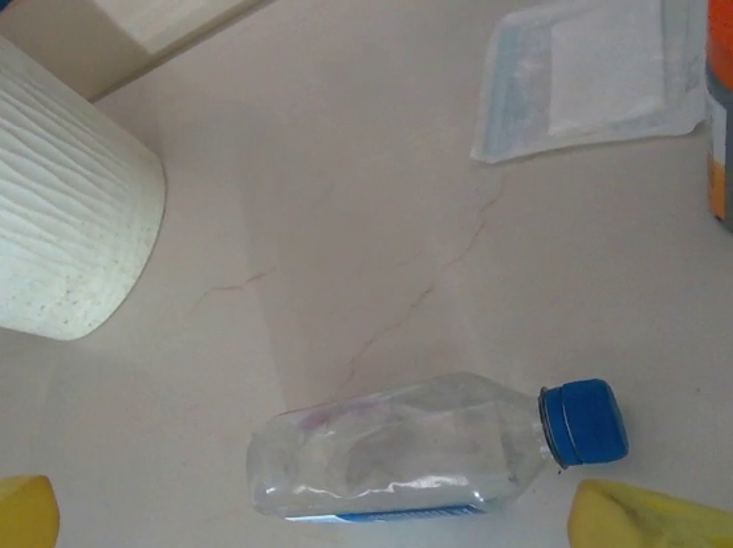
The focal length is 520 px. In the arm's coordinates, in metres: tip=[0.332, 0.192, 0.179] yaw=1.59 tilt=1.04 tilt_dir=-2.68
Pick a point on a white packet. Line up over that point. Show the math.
White packet: at (624, 78)
Going straight down, the gripper lands at: (549, 532)
Error right in the picture ~ 0.075 m
Error up in the picture ~ 0.203 m
Picture right, in the arm's axes = (cos(yaw), sin(yaw)) = (cos(1.59), sin(1.59)) = (-0.019, 1.000)
Picture up, in the arm's axes = (-sin(yaw), cos(yaw)) = (-1.000, -0.019)
Move = error right * picture right + error up * picture up = 0.075 * (-0.019, 1.000) + 0.203 * (-1.000, -0.019) = (-0.204, 0.071) m
Goal = tip + move = (0.332, 0.192) + (-0.204, 0.071) = (0.128, 0.263) m
Length of the move = sqrt((-0.204)**2 + 0.071**2) = 0.216 m
Lined up already (within 0.02 m)? 0.216 >= 0.02, so no
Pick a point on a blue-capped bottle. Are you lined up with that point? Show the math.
Blue-capped bottle: at (455, 444)
Going straight down, the gripper lands at: (549, 532)
Error right in the picture ~ -0.017 m
Error up in the picture ~ 0.031 m
Picture right, in the arm's axes = (cos(yaw), sin(yaw)) = (cos(1.59), sin(1.59)) = (-0.019, 1.000)
Picture up, in the arm's axes = (-sin(yaw), cos(yaw)) = (-1.000, -0.019)
Move = error right * picture right + error up * picture up = -0.017 * (-0.019, 1.000) + 0.031 * (-1.000, -0.019) = (-0.031, -0.018) m
Goal = tip + move = (0.332, 0.192) + (-0.031, -0.018) = (0.301, 0.174) m
Length of the move = sqrt((-0.031)**2 + (-0.018)**2) = 0.036 m
Lined up (within 0.02 m)? 0.036 >= 0.02, so no
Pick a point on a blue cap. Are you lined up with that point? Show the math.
Blue cap: at (581, 416)
Going straight down, the gripper lands at: (549, 532)
Error right in the picture ~ 0.028 m
Error up in the picture ~ 0.037 m
Picture right, in the arm's axes = (cos(yaw), sin(yaw)) = (cos(1.59), sin(1.59)) = (-0.019, 1.000)
Picture up, in the arm's axes = (-sin(yaw), cos(yaw)) = (-1.000, -0.019)
Move = error right * picture right + error up * picture up = 0.028 * (-0.019, 1.000) + 0.037 * (-1.000, -0.019) = (-0.038, 0.027) m
Goal = tip + move = (0.332, 0.192) + (-0.038, 0.027) = (0.294, 0.219) m
Length of the move = sqrt((-0.038)**2 + 0.027**2) = 0.047 m
Lined up (within 0.02 m)? 0.047 >= 0.02, so no
